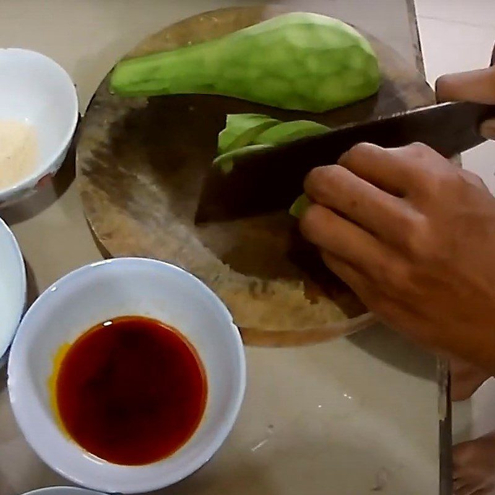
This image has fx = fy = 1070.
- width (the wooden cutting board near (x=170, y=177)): 0.235 m
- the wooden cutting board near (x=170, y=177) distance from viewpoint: 0.733 m
